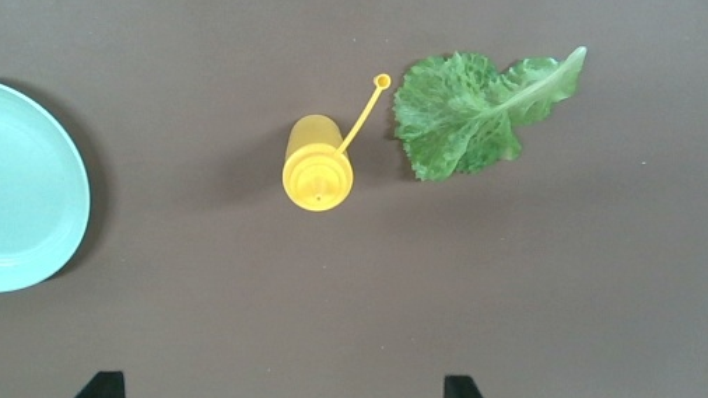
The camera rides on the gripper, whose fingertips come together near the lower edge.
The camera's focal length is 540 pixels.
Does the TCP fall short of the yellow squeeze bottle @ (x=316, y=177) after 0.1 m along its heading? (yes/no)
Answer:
Yes
